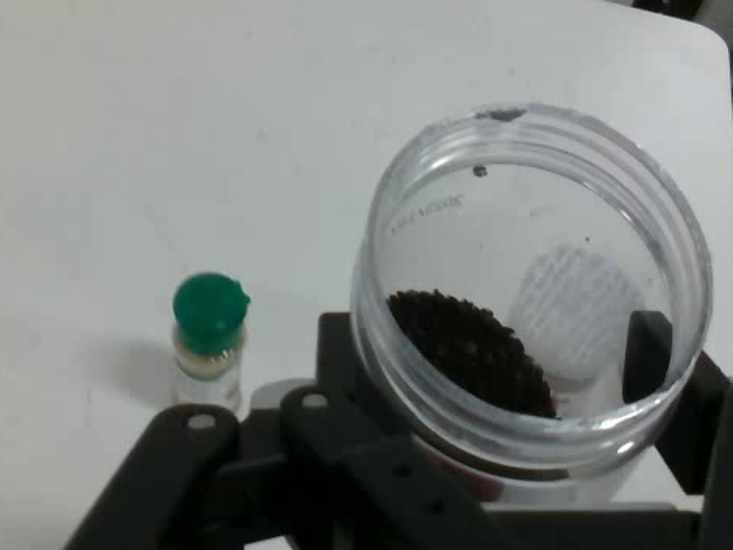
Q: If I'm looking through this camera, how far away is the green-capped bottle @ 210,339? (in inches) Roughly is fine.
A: 18
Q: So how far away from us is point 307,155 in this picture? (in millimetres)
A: 661
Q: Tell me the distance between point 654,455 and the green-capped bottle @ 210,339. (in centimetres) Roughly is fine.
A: 27
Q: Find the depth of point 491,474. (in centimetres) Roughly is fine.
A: 16
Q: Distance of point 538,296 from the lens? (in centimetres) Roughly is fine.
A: 20
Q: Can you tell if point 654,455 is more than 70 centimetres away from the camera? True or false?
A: false
